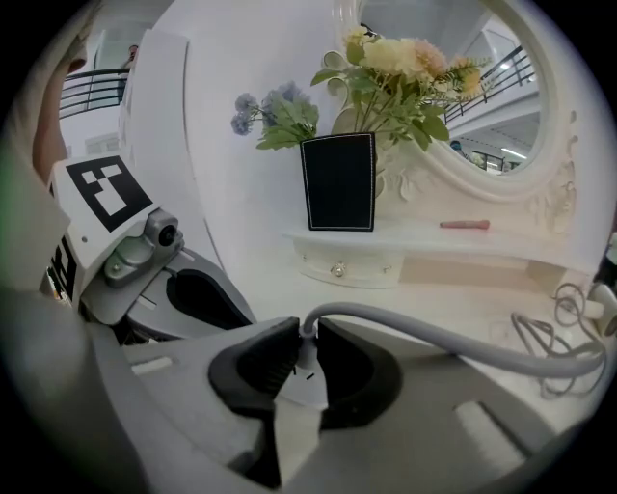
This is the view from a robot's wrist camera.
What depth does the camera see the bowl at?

No bowl in view.

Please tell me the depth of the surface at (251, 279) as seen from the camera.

About 0.28 m.

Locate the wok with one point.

Not in view.

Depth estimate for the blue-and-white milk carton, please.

Not in view.

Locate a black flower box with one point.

(337, 181)

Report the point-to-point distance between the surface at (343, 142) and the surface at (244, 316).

About 0.20 m.

